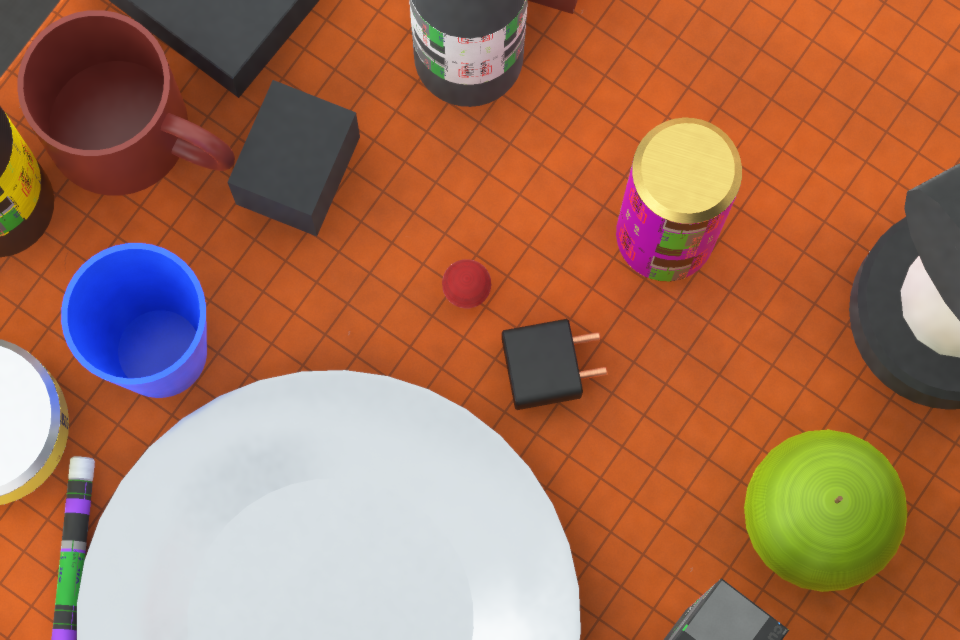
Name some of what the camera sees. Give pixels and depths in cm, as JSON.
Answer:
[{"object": "cup", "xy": [137, 319], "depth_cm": 122.4}, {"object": "block", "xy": [294, 158], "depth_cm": 120.0}]

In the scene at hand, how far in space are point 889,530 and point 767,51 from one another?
0.281 meters

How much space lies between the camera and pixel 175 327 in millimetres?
1223

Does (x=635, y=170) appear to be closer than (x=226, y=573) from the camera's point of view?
Yes

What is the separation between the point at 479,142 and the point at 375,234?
0.076 m

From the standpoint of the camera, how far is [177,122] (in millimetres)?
1179

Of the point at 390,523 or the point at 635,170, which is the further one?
the point at 390,523

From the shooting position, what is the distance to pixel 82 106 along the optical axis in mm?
1248

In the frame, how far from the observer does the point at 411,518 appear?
1.203m

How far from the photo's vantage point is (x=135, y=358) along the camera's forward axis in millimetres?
1220

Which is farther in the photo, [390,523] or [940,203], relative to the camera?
[390,523]

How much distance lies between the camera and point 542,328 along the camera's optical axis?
120.7 centimetres

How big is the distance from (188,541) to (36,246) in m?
0.181

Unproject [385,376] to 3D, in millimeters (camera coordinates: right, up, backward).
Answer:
(-49, -29, -1201)

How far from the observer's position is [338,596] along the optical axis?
1.195 metres

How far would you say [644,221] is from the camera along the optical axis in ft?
3.721

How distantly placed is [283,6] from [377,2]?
62 millimetres

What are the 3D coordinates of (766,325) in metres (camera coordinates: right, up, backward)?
(0.153, -0.003, -1.229)
